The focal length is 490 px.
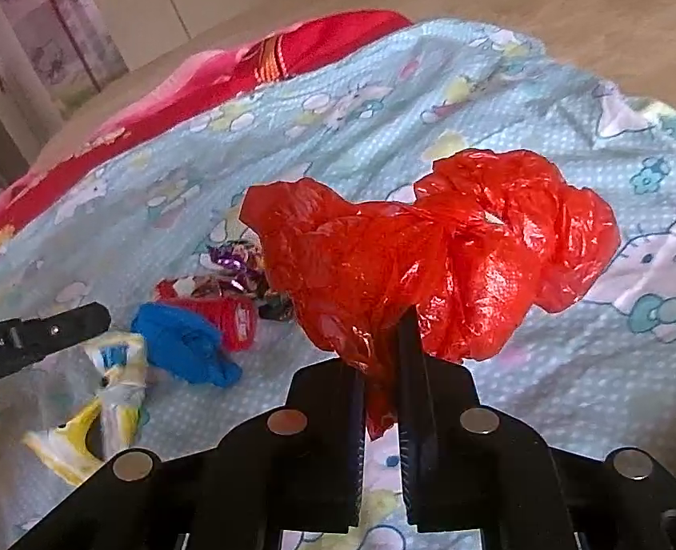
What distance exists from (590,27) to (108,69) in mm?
3459

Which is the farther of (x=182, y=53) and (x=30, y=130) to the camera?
(x=30, y=130)

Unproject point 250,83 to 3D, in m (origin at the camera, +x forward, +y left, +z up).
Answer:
(0.702, 0.136, 0.287)

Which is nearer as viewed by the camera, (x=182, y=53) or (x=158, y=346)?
(x=158, y=346)

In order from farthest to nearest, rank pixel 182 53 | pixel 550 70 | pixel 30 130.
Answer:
pixel 30 130 → pixel 182 53 → pixel 550 70

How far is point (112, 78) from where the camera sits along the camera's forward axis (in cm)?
314.2

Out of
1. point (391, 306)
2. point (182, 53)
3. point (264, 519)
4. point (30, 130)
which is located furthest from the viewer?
point (30, 130)

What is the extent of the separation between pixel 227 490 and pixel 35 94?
147.81 inches

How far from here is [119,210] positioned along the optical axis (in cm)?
53.9

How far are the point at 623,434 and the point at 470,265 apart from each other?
0.123 m

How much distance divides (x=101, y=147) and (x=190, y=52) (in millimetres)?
778

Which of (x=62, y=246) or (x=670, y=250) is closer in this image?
(x=670, y=250)

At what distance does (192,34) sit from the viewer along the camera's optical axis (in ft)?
7.966

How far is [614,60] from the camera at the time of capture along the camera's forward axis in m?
0.448

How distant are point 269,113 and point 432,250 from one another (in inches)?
19.69

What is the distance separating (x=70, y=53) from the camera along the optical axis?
9.657 ft

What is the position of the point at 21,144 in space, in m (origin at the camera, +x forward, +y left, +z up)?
(2.334, 1.837, 0.675)

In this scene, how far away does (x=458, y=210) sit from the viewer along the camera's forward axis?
0.477 ft

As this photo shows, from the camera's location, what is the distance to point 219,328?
307mm

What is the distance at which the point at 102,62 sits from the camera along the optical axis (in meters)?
3.053

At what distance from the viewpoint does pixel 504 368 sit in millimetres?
237

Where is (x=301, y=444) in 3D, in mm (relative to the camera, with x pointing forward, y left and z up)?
(78, 6, -28)

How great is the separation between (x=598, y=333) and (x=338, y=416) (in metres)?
0.191
